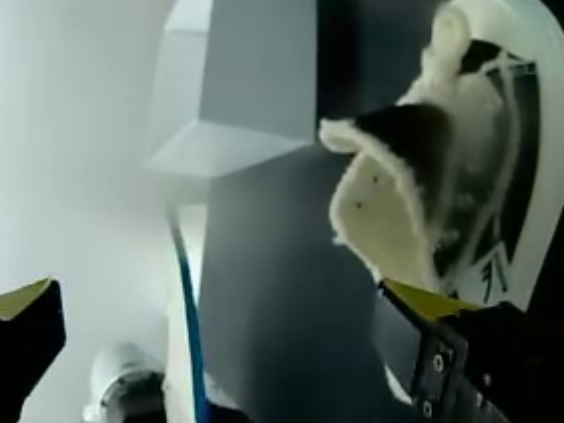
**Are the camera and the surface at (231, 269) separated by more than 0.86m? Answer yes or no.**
no

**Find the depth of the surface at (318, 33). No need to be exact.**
Roughly 0.49m from the viewpoint.

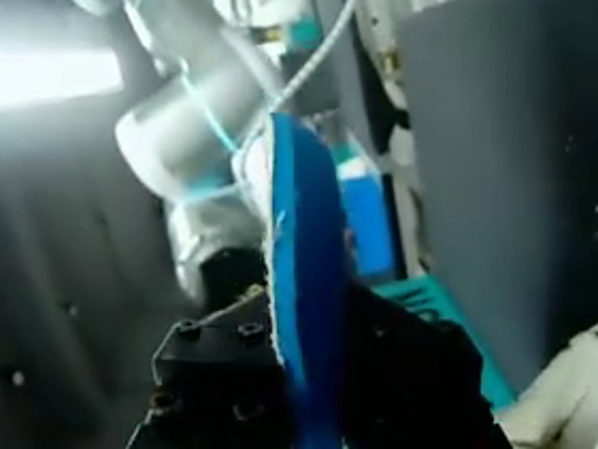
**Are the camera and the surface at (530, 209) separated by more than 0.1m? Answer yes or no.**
yes

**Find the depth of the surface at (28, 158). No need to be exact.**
Roughly 3.50m from the viewpoint.

